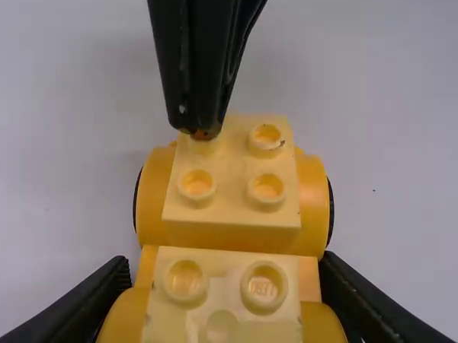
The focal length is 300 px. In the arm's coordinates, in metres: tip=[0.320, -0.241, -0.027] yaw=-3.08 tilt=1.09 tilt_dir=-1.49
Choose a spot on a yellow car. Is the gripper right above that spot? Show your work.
Yellow car: pixel (230, 224)
Spot straight below the gripper: (222, 271)
Offset right in the picture ≈ 0.003 m
Offset up in the picture ≈ 0.001 m
Picture right, in the arm's axes = (cos(yaw), sin(yaw)) = (cos(-3.08), sin(-3.08)) = (-0.998, -0.062)
Picture up, in the arm's axes = (-sin(yaw), cos(yaw)) = (0.062, -0.998)
Move = offset right × picture right + offset up × picture up = 0.003 × (-0.998, -0.062) + 0.001 × (0.062, -0.998) = (-0.003, -0.001) m
New position = tip + move = (0.320, -0.241) + (-0.003, -0.001) = (0.317, -0.242) m
Length of the move = √((-0.003)² + (-0.001)²) = 0.003 m
Lined up (within 0.02 m)? 0.003 < 0.02, so yes
